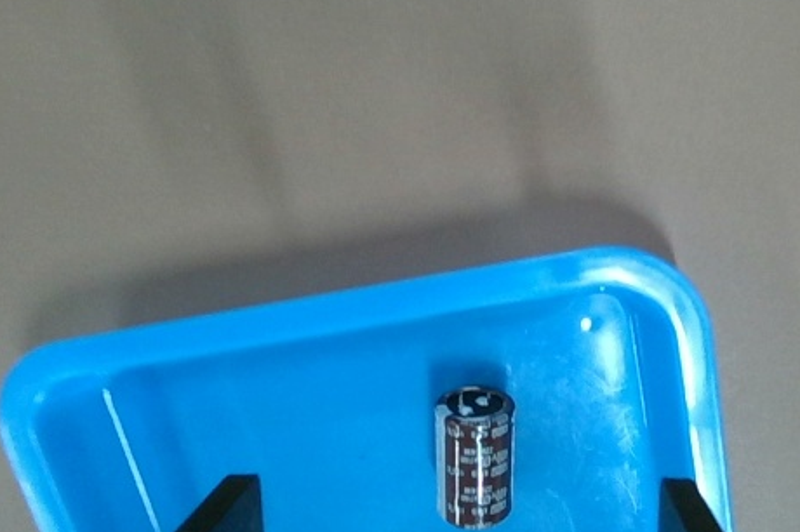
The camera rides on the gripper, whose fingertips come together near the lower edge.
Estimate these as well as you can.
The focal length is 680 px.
In the pointing direction, the distance still to close between the jaws and the capacitor at (477, 454) is three inches.
